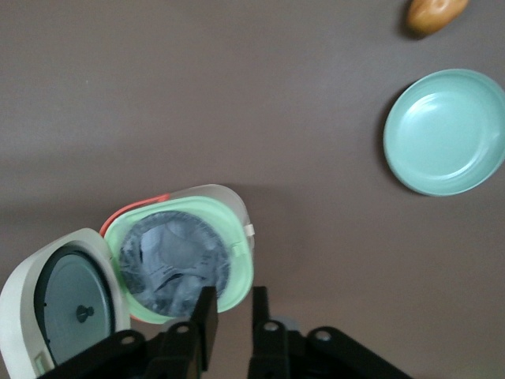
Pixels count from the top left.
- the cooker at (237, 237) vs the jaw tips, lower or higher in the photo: higher
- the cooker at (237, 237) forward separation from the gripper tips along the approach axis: 8.7 in
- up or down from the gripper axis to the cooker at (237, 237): down
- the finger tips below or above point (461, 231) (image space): below
